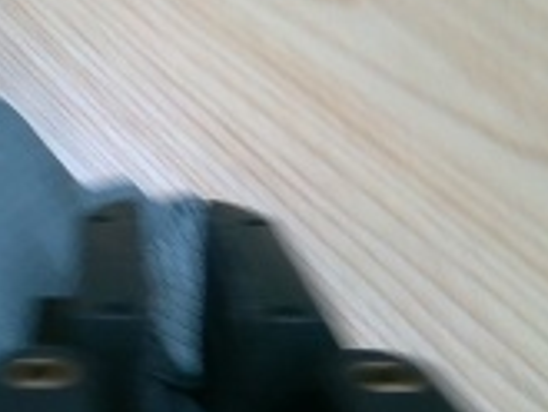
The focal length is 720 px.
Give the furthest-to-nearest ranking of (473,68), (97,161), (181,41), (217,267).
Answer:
(473,68), (181,41), (97,161), (217,267)

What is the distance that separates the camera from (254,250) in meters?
0.093

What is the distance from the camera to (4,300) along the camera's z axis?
0.305ft

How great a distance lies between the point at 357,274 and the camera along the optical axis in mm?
150

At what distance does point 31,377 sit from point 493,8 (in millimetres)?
171

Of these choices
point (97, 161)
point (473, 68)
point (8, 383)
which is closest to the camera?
point (8, 383)

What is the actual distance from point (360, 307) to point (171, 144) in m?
0.050

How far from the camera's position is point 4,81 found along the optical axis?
14.5 cm

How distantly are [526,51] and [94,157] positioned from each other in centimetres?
11.5

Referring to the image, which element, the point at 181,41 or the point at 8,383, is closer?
the point at 8,383

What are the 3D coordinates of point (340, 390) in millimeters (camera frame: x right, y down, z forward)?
(6, 17, 70)

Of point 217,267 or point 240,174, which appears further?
point 240,174

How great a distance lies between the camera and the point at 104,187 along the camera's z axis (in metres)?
0.140

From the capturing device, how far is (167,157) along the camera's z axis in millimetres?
149

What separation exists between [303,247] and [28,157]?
0.060 m

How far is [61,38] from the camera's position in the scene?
15.5 centimetres

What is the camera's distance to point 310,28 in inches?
7.07

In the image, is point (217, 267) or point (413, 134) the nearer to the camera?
point (217, 267)

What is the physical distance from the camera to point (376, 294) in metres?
0.150

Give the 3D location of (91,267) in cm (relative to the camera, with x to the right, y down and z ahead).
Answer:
(-2.1, 0.7, 7.9)

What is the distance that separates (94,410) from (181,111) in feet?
0.329

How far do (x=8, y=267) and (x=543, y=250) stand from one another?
0.386 ft

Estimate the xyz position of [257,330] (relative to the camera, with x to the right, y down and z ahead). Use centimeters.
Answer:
(-0.2, 1.3, 7.7)
